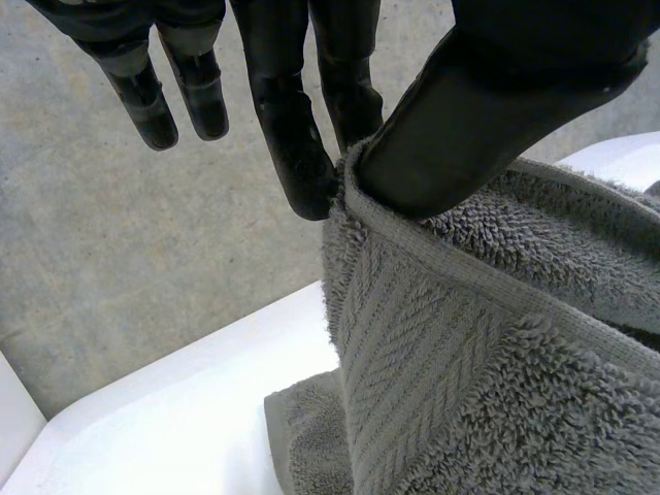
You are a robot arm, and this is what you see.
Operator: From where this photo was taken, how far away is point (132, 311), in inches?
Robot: approx. 25.8 in
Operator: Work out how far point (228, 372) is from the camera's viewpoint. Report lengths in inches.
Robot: approx. 20.0 in
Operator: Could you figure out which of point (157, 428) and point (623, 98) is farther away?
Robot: point (623, 98)
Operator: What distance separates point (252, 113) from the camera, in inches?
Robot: approx. 26.8 in
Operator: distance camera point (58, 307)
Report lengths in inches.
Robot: approx. 24.5 in
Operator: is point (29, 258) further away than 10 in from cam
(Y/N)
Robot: Y
